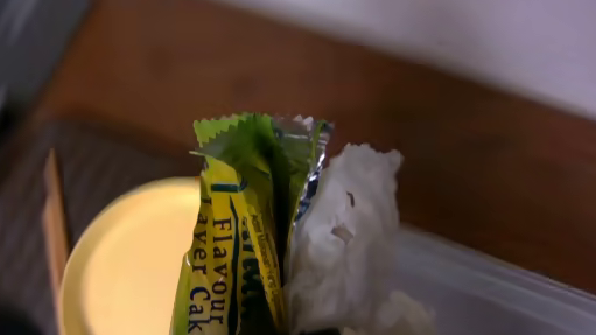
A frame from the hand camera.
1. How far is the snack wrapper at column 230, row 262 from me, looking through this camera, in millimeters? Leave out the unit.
90
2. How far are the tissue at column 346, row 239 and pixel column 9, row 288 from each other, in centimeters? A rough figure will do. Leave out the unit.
35
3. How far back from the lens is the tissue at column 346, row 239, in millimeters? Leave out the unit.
90
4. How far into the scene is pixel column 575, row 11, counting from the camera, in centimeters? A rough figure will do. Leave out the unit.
30
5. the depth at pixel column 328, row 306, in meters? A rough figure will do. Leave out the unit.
0.08
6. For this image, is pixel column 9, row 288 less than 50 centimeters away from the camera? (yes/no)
yes
